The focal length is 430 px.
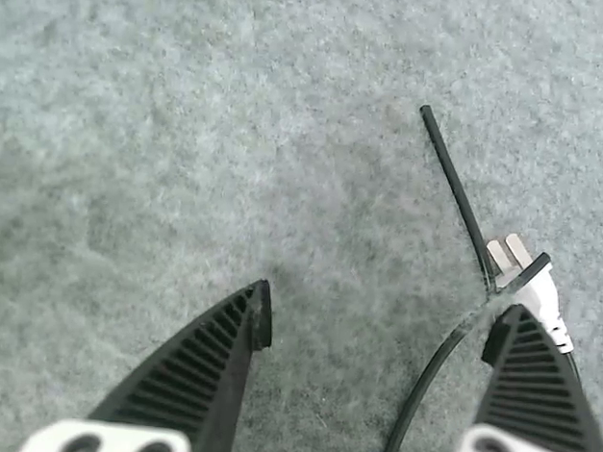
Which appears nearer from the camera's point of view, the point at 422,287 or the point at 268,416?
the point at 268,416

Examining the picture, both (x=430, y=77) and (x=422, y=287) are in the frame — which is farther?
(x=430, y=77)

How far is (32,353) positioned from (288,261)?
3.40 inches

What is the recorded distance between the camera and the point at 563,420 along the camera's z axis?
0.080m

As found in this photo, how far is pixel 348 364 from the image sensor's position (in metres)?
0.165

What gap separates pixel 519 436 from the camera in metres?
0.079

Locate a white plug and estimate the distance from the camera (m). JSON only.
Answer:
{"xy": [541, 298], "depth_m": 0.184}

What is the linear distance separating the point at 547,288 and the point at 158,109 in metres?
0.175

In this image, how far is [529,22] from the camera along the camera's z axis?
0.857ft

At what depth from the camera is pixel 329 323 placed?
0.166 meters

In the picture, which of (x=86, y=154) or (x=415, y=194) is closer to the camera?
(x=86, y=154)

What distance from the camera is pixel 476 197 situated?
0.695 ft

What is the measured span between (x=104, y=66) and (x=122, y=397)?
12.5 cm

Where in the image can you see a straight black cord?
(455, 183)

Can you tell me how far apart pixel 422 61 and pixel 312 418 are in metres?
0.176

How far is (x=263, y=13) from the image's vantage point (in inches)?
7.54

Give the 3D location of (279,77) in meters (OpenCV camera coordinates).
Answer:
(-0.009, -0.064, 0.186)

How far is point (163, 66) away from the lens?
0.168m

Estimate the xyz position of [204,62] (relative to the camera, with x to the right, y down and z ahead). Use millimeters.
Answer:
(-39, -65, 175)
